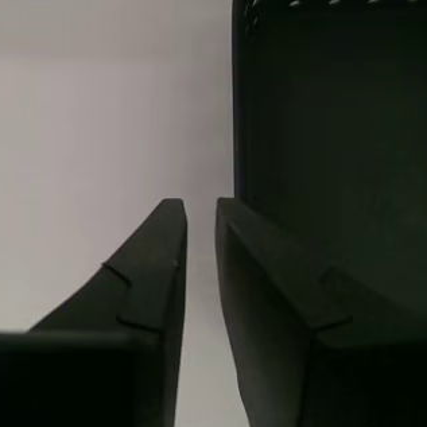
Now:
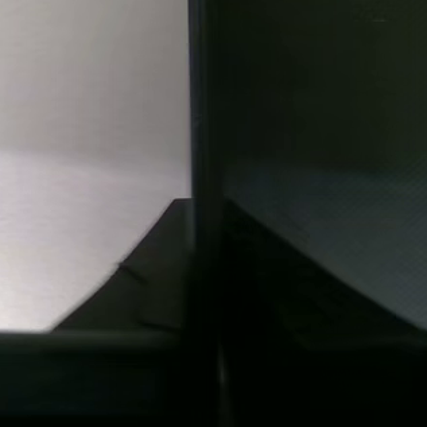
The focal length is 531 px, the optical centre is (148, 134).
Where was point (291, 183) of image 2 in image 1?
[293, 203]
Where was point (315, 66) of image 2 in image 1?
[301, 141]
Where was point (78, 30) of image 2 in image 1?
[179, 125]
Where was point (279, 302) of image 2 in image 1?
on the gripper
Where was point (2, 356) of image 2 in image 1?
on the gripper
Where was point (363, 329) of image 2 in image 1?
on the gripper
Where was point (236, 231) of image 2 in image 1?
on the gripper
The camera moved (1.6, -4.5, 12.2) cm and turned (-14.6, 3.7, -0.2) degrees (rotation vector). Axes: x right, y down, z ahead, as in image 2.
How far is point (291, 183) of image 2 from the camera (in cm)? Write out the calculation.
Match in image 1: (293, 203)
Lens distortion: small
Corrected for the turn = (293, 203) rotated by (14.6, -3.7, 0.2) degrees = (257, 67)
Disparity in y = 67 - 183 = -116 px
Pixels from centre = 67 - 134 = -67 px
Depth = (focal length * move down - pixels from centre * move ahead) / disparity = (531 * (-4.5) - (-67) * 12.2) / (-116) = (-2389.5 - (-817.4)) / (-116) = -1572.1 / (-116) = 13.6 cm
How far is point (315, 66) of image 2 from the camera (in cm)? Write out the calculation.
Match in image 1: (301, 141)
Lens distortion: small
Corrected for the turn = (301, 141) rotated by (14.6, -3.7, 0.2) degrees = (268, 5)
Disparity in y = 5 - 66 = -61 px
Pixels from centre = 5 - 134 = -129 px
Depth = (focal length * move down - pixels from centre * move ahead) / disparity = (531 * (-4.5) - (-129) * 12.2) / (-61) = (-2389.5 - (-1573.8)) / (-61) = -815.7 / (-61) = 13.4 cm
